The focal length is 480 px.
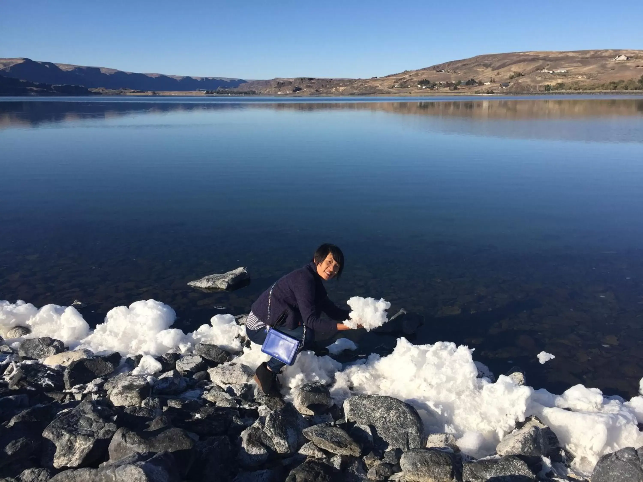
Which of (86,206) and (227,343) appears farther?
(86,206)

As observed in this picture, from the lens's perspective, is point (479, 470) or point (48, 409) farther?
point (48, 409)

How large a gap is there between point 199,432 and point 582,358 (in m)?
5.56

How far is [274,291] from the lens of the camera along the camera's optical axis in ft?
19.3

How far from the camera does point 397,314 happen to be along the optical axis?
26.6ft

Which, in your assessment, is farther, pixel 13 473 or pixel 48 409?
pixel 48 409

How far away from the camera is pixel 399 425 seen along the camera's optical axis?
17.1 feet

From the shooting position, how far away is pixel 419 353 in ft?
21.0

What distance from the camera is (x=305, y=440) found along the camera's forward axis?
5.09m

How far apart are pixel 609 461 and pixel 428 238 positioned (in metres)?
8.00

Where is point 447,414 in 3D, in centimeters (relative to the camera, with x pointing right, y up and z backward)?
(145, -201, -561)

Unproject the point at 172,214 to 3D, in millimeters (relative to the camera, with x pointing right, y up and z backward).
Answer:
(-4432, 783, -14461)

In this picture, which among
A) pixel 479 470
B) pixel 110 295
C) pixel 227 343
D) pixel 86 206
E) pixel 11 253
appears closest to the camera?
pixel 479 470

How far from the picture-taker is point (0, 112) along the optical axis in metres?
56.3

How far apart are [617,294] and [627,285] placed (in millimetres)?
464

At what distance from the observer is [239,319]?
7.96 meters

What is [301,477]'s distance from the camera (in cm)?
449

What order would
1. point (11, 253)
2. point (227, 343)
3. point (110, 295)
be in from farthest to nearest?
point (11, 253)
point (110, 295)
point (227, 343)

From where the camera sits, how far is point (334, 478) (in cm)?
462

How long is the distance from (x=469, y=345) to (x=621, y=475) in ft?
11.1

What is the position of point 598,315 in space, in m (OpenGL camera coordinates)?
(4.77, -1.28, -8.35)

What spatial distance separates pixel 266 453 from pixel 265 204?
1120 centimetres

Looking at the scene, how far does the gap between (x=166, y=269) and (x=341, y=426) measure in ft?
21.4
